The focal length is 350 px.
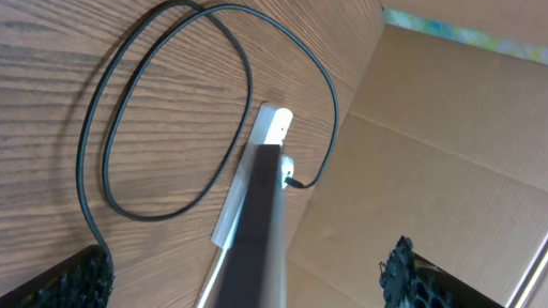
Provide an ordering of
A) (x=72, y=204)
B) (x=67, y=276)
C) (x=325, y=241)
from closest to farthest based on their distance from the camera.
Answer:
(x=67, y=276), (x=72, y=204), (x=325, y=241)

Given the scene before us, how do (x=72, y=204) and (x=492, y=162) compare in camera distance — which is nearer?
(x=72, y=204)

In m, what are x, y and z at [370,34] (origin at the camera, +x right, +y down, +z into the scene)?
(0.196, -0.243, 0.709)

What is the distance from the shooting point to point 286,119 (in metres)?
0.459

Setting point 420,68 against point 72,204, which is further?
point 420,68

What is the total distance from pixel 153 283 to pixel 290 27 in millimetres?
345

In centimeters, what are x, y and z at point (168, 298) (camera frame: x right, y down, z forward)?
(-13.6, 18.6, 44.5)

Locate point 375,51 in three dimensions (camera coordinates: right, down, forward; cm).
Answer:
(22.1, -22.6, 77.0)

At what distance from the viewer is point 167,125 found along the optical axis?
1.010 feet

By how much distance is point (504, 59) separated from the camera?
26.39 inches

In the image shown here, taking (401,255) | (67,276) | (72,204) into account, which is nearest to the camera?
(67,276)

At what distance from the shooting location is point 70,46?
0.203m

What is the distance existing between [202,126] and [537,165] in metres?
0.626

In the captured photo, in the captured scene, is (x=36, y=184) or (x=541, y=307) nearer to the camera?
(x=36, y=184)

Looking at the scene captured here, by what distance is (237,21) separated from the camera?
0.331 m

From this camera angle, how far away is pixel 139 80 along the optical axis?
0.260 metres

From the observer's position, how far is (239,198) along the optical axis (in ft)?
1.504

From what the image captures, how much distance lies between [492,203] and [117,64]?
2.313 ft

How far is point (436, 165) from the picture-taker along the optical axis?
0.720m

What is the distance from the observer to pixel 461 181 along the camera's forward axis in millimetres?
701

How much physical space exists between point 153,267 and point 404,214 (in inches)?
21.32

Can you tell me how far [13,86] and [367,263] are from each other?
737 millimetres

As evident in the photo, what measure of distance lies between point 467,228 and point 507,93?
0.267 m
